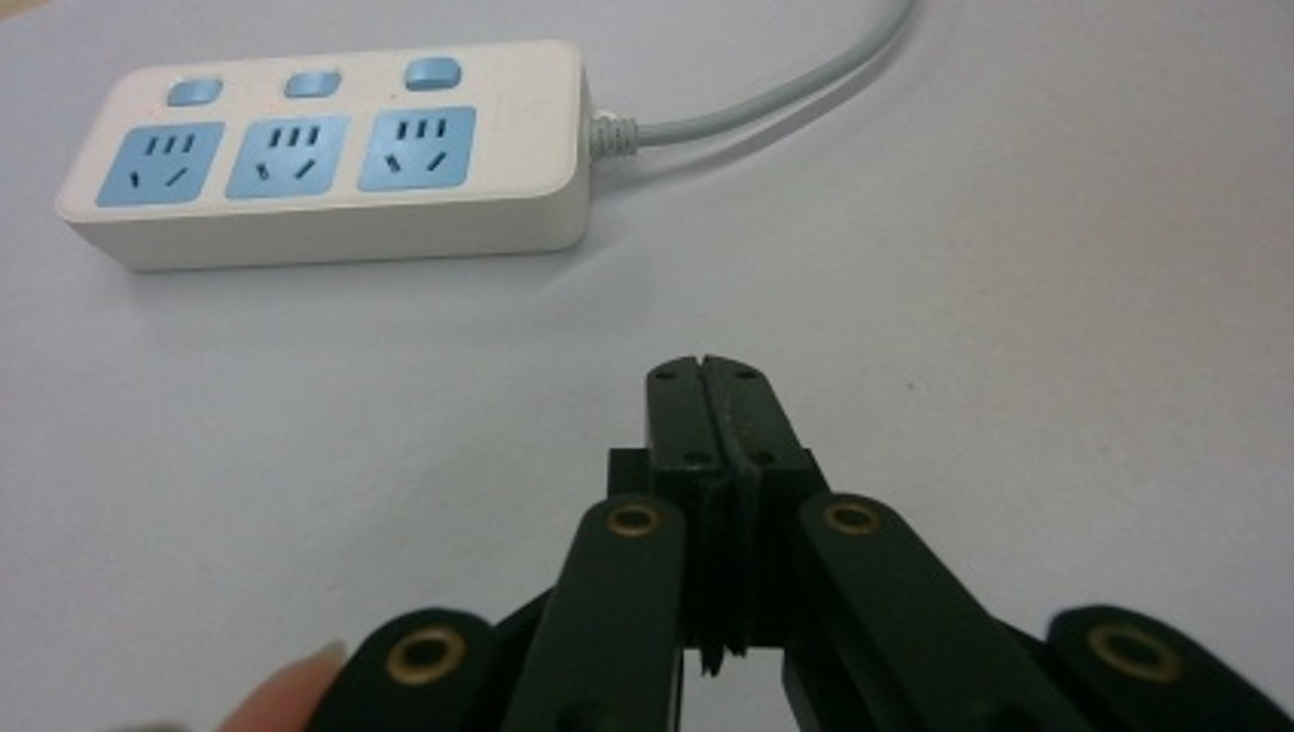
In camera coordinates, the power strip has a depth of 8.1 inches.
Along its longest axis, the power strip measures 6.5 inches.
The blue button near (434, 74) sits 8.6 inches from the camera.
